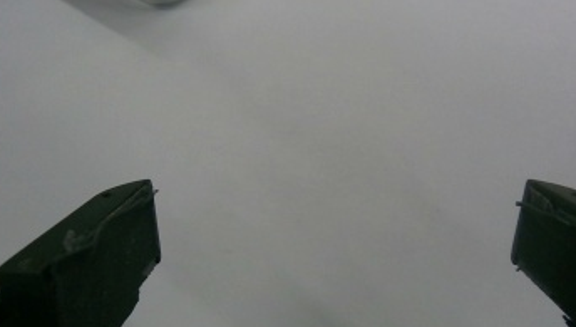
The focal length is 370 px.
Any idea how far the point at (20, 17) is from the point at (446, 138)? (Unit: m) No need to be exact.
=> 0.32 metres or so.
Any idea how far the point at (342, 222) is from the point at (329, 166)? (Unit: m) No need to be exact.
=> 0.03 metres or so.
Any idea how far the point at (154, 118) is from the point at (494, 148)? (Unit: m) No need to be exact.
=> 0.21 metres or so.
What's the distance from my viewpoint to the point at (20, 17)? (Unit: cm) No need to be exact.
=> Looks like 28 centimetres.
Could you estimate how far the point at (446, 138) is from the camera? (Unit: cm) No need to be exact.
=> 22 centimetres or so.
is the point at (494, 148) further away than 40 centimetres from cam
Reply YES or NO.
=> NO
